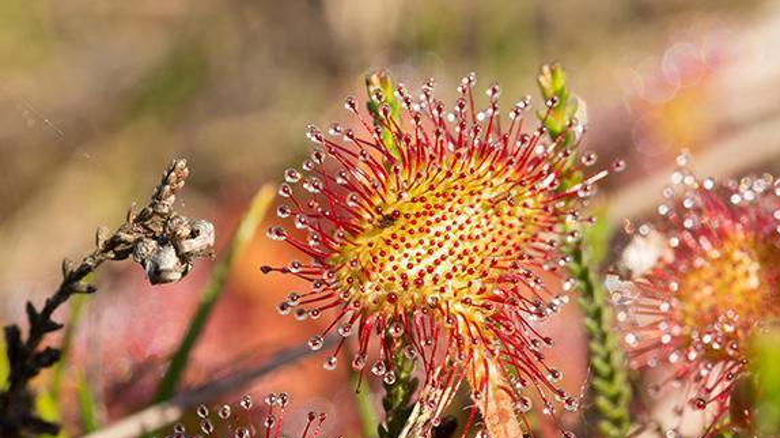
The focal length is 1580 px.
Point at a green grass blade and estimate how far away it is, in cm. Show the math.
Location: (212, 293)
Opposite edges: (158, 401), (267, 184)
Size in the image = √((267 - 158)² + (401 - 184)²) = 243 px
True size ≈ 1.0 cm
Distance from the camera = focal length · true size / size in the image = 1580 · 1.0 / 243 = 6.5 cm
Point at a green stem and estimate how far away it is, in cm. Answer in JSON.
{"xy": [604, 366], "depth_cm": 6.1}
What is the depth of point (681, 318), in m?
0.055
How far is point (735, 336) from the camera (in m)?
0.053
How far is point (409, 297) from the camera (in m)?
0.050
